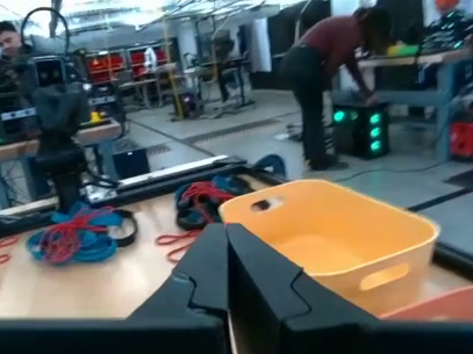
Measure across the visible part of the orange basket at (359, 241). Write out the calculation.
Actual size ≈ 21.0 cm
Edges: (253, 193), (424, 278)
Size in pixels = √((424 − 253)² + (278 − 193)²) = 191 px
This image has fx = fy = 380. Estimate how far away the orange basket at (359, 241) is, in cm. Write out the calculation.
Distance from the camera = focal length × actual size / size in pixels = 380 × 21.0 / 191 = 41.8 cm
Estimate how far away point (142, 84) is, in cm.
519.6
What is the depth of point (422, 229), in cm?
34.0
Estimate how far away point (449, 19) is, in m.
3.02
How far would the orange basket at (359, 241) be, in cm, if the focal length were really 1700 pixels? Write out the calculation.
Distance from the camera = focal length × actual size / size in pixels = 1700 × 21.0 / 191 = 186.9 cm
